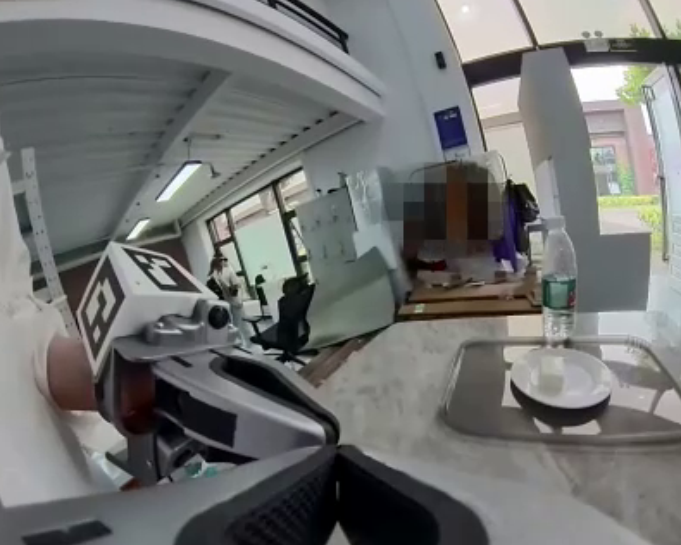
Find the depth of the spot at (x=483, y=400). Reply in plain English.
It's about 32.2 cm away.
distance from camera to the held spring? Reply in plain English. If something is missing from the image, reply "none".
none
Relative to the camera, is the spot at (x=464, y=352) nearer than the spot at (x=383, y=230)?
yes
